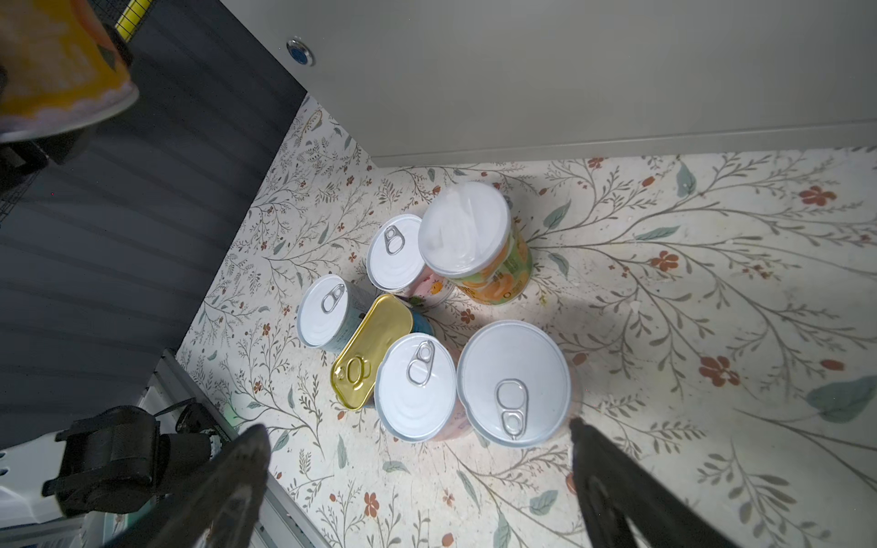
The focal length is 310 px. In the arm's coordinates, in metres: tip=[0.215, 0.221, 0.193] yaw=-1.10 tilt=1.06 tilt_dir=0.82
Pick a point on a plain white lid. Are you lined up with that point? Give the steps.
Plain white lid: pixel (467, 219)
Spot straight below the gripper: (521, 442)
Error right in the picture ≈ -0.012 m
Error up in the picture ≈ 0.141 m
Picture right, in the arm's axes = (cos(yaw), sin(yaw)) = (cos(-1.10), sin(-1.10)) = (0.454, -0.891)
Picture up, in the arm's axes = (-sin(yaw), cos(yaw)) = (0.891, 0.454)
Move = error right × picture right + error up × picture up = -0.012 × (0.454, -0.891) + 0.141 × (0.891, 0.454) = (0.120, 0.075) m
Goal = tip + move = (0.215, 0.221) + (0.120, 0.075) = (0.335, 0.296) m
Length of the move = √(0.120² + 0.075²) = 0.142 m
Lined up (within 0.02 m)? 0.142 ≥ 0.02, so no
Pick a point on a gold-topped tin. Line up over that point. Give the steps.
Gold-topped tin: pixel (388, 322)
Spot straight below the gripper: (521, 442)
Error right in the picture ≈ -0.113 m
Error up in the picture ≈ 0.093 m
Picture right, in the arm's axes = (cos(yaw), sin(yaw)) = (cos(-1.10), sin(-1.10)) = (0.454, -0.891)
Picture up, in the arm's axes = (-sin(yaw), cos(yaw)) = (0.891, 0.454)
Move = error right × picture right + error up × picture up = -0.113 × (0.454, -0.891) + 0.093 × (0.891, 0.454) = (0.032, 0.143) m
Goal = tip + move = (0.215, 0.221) + (0.032, 0.143) = (0.247, 0.364) m
Length of the move = √(0.032² + 0.143²) = 0.147 m
Already lined up (within 0.02 m)? 0.147 ≥ 0.02, so no
